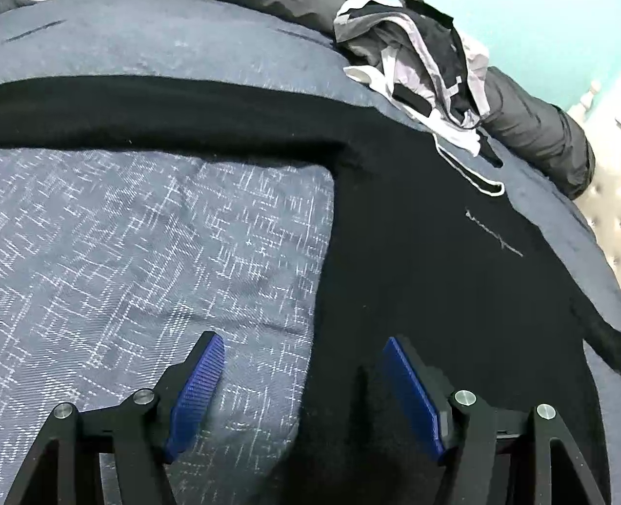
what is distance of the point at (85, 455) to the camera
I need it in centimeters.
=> 5.0 centimeters.
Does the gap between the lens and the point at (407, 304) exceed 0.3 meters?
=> Nope.
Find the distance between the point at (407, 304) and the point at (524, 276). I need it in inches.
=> 9.4 inches.
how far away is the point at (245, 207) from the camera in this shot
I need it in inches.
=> 8.2 inches.
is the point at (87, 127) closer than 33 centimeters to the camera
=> Yep.
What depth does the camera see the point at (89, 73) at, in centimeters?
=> 22.0 centimeters.
